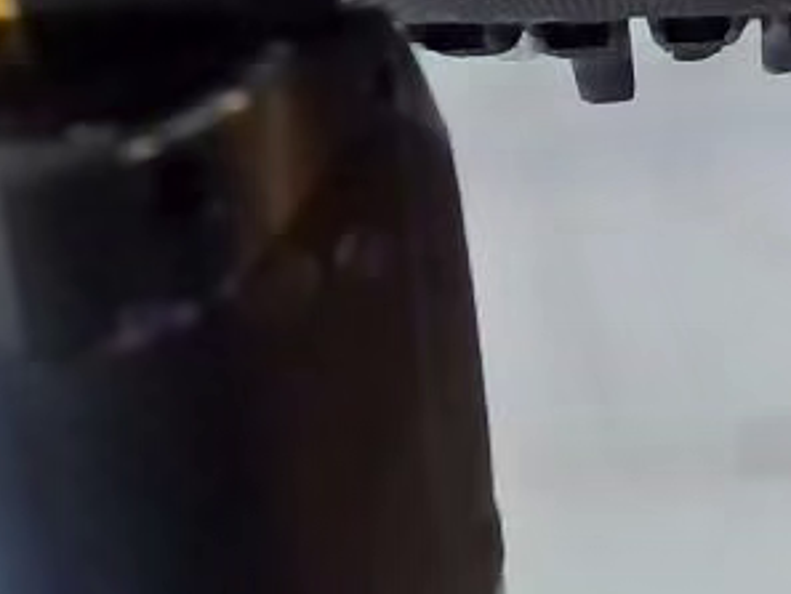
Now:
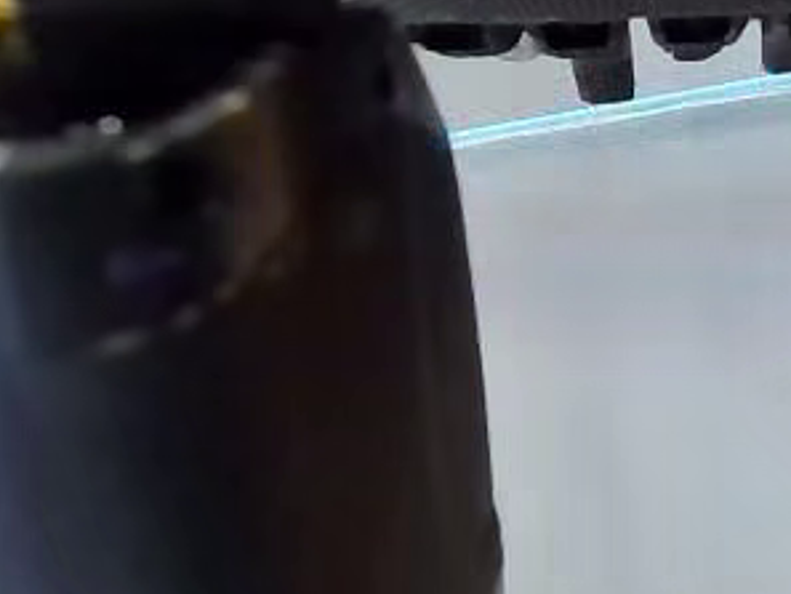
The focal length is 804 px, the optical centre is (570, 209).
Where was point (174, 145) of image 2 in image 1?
on the gripper
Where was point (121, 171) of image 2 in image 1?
on the gripper
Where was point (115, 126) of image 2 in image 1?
on the gripper
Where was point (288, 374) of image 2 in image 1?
on the gripper
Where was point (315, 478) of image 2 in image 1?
on the gripper
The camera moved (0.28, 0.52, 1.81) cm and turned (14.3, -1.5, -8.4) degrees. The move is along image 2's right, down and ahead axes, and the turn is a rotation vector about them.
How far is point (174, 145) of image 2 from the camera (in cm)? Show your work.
Match in image 1: it moves with the camera, so can't triangulate
Depth: about 4.2 cm
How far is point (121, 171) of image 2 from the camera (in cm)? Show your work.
Match in image 1: it moves with the camera, so can't triangulate
Depth: about 4.0 cm
